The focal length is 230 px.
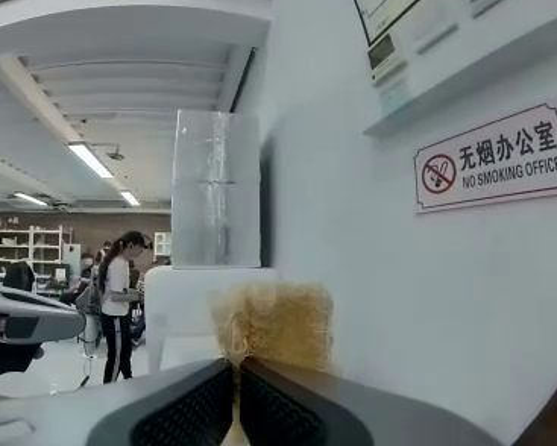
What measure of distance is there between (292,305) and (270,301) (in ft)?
0.039

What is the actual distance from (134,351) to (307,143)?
3.247 m

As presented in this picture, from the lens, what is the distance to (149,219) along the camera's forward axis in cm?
388.5

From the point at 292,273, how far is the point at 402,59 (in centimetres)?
66.8

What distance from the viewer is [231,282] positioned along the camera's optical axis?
0.795 m

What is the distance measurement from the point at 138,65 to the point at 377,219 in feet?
7.187

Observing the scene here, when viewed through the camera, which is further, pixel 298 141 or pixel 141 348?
pixel 141 348

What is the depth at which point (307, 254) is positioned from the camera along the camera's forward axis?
0.719 m

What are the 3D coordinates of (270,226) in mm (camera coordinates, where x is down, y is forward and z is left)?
(16, 1007, 33)

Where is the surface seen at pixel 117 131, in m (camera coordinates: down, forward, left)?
(-1.233, 2.390, 1.989)

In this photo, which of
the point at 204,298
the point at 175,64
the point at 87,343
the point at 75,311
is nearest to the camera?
the point at 75,311

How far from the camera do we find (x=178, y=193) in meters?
0.832

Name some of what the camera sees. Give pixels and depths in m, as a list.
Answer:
- scrubber (273, 325): 0.111 m

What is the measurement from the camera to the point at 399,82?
0.366 metres

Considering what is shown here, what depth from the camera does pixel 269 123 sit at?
1109mm

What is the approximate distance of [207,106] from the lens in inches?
90.01

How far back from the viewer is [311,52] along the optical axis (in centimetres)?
73.7

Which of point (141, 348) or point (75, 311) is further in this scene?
point (141, 348)
